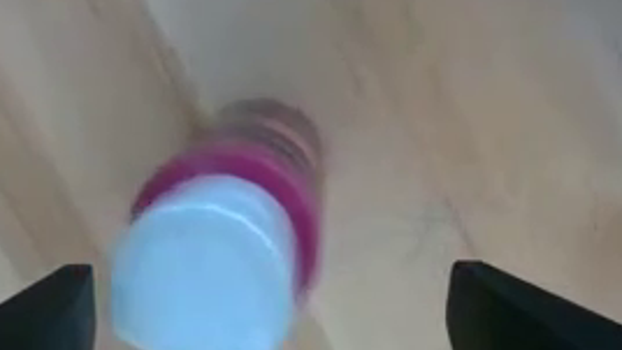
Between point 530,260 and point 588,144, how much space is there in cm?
3.3

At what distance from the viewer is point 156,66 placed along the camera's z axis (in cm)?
19.6

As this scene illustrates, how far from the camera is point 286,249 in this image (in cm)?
10.7

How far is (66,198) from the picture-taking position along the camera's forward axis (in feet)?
0.669

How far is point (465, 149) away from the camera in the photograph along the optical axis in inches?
7.77

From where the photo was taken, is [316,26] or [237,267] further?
[316,26]

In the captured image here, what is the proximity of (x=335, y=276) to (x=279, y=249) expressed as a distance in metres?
0.103

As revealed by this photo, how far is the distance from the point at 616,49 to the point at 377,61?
57mm

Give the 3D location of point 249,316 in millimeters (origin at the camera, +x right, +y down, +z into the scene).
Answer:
(-9, 19, 103)

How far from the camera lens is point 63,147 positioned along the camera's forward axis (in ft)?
0.659

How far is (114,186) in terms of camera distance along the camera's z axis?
20.3 centimetres

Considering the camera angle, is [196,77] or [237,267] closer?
[237,267]

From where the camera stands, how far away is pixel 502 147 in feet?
0.647

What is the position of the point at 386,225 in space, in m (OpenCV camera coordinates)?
(0.019, 0.013, 0.202)

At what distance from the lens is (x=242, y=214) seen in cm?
10.3

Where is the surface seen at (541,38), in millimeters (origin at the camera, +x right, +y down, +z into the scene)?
(55, -33, 191)

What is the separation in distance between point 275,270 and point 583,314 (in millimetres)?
38

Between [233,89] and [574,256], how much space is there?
0.320ft

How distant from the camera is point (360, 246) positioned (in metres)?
0.204

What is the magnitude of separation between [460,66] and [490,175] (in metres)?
0.029
